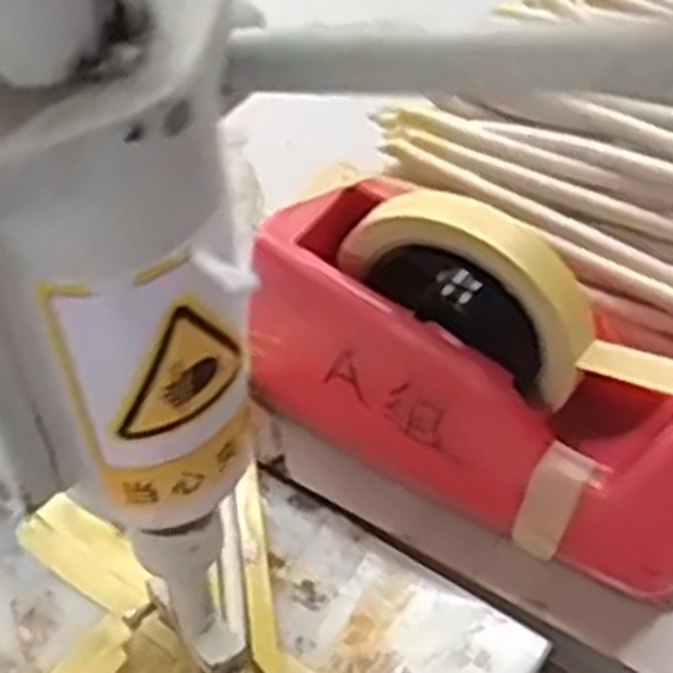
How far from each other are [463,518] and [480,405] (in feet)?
0.214

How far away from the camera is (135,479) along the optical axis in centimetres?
26.9

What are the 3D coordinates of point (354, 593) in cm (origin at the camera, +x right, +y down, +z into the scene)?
(0.7, 10.4, 42.3)

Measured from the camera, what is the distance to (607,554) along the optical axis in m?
0.412

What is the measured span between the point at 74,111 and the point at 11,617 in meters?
0.286

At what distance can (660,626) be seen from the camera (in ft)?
1.370

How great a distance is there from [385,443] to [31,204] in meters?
0.270

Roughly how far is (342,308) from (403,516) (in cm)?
9.5

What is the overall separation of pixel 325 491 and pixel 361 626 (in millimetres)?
65

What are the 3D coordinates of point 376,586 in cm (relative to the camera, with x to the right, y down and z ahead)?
(1.6, 10.1, 42.5)

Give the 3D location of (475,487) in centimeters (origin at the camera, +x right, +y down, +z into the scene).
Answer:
(5.5, 6.1, 42.9)

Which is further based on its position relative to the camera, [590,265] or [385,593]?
[590,265]

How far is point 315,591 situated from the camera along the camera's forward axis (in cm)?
42.4

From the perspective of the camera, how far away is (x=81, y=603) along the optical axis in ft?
1.371

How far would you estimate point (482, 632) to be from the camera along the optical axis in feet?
1.344

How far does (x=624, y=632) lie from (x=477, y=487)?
0.077 m

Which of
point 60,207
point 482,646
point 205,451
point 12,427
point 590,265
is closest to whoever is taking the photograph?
point 60,207

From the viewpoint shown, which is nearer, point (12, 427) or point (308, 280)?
point (12, 427)

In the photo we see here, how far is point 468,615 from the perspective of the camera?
0.415 metres

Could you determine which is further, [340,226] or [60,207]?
[340,226]

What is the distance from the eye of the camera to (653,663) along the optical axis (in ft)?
1.329

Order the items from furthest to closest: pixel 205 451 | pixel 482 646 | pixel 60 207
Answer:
pixel 482 646, pixel 205 451, pixel 60 207

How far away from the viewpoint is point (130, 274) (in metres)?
0.215
